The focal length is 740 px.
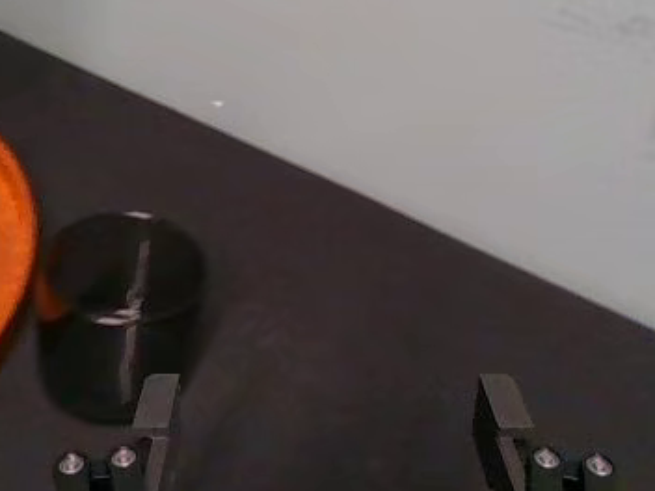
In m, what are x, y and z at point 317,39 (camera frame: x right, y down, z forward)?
(-0.006, -0.123, 0.429)

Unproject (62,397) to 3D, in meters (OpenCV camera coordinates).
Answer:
(-0.106, 0.060, 0.295)

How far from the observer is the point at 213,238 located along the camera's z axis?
405 millimetres

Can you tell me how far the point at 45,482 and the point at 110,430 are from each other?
0.105ft

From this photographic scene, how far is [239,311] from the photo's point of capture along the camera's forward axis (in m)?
0.366

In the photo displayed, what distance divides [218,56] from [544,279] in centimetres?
24.6

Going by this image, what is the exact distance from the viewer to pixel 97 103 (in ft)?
1.605

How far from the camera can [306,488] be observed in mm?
299

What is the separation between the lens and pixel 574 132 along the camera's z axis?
0.392 metres

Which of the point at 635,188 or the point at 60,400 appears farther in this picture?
the point at 635,188

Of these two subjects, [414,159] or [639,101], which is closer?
[639,101]

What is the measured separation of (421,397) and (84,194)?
214 millimetres

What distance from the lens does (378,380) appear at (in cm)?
35.3

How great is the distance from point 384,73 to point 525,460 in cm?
29.9

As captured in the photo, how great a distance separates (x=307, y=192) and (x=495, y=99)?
5.08 inches

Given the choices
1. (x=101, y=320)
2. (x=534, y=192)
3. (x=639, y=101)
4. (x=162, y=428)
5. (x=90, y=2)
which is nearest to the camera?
(x=162, y=428)

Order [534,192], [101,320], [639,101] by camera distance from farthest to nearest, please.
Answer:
[534,192] → [639,101] → [101,320]

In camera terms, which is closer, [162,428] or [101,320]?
[162,428]

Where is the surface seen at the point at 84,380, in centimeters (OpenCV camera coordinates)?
(-9.3, 5.1, 28.4)

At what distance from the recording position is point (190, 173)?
0.448m

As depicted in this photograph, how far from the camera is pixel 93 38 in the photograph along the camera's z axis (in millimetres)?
502

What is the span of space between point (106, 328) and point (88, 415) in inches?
1.92

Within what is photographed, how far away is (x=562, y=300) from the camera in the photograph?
42.8 centimetres
